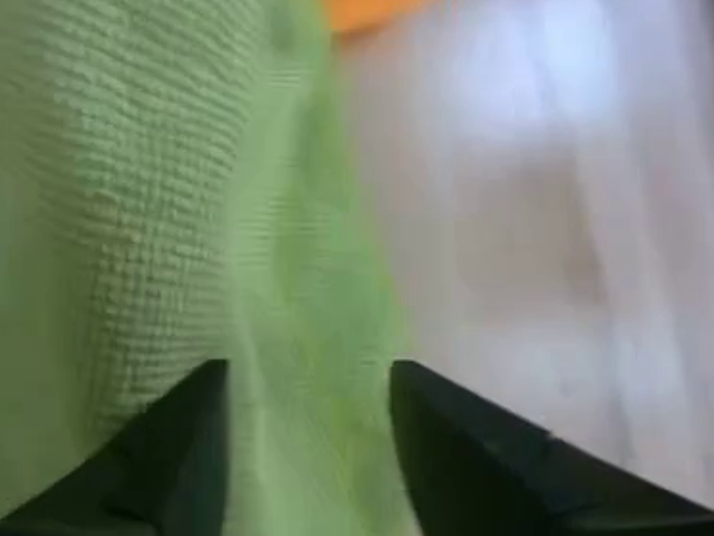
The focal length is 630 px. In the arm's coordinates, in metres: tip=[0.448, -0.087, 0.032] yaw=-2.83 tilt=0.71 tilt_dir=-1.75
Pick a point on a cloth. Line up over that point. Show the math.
Cloth: pixel (298, 350)
Going straight down, the gripper lands at: (264, 402)
Offset right in the image ~ 0.009 m
Offset up in the image ~ 0.012 m
Image right, in the arm's axes = (cos(yaw), sin(yaw)) = (cos(-2.83), sin(-2.83)) = (-0.952, -0.307)
Image up, in the arm's axes = (-sin(yaw), cos(yaw)) = (0.307, -0.952)
Move = offset right * image right + offset up * image up = 0.009 * (-0.952, -0.307) + 0.012 * (0.307, -0.952) = (-0.005, -0.014) m
Target = tip + move = (0.448, -0.087) + (-0.005, -0.014) = (0.443, -0.101) m
Distance to move = sqrt((-0.005)**2 + (-0.014)**2) = 0.015 m
Lined up to begin with (within 0.02 m)? 0.015 < 0.02, so yes
